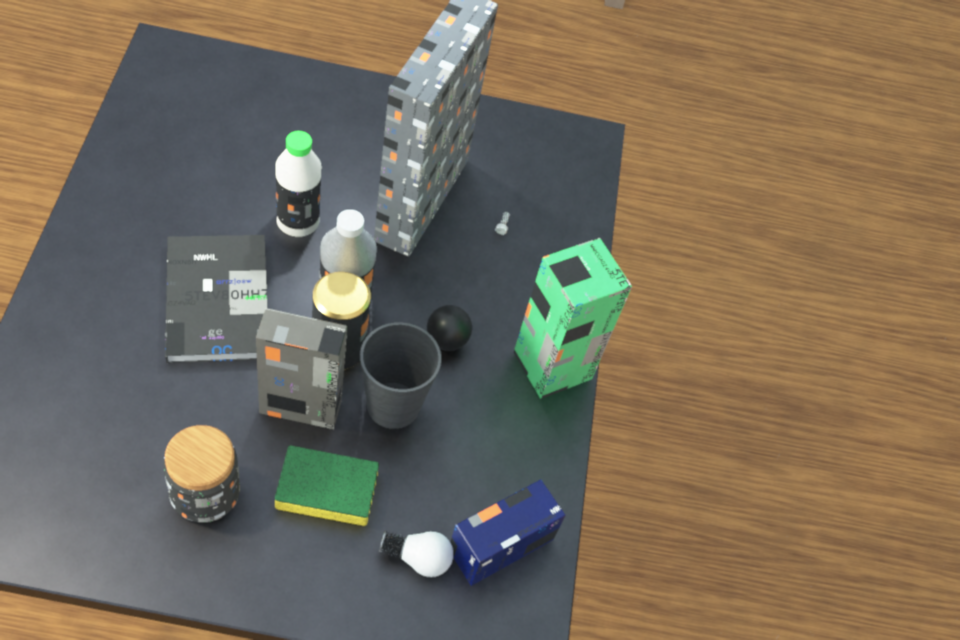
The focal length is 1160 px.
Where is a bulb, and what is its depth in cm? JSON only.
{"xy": [421, 551], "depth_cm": 125.3}
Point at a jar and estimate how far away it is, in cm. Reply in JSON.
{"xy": [202, 473], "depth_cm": 121.3}
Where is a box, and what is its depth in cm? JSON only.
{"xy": [300, 368], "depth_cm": 126.3}
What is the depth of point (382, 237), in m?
1.510
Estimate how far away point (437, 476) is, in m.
1.353
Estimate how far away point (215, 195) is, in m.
1.530
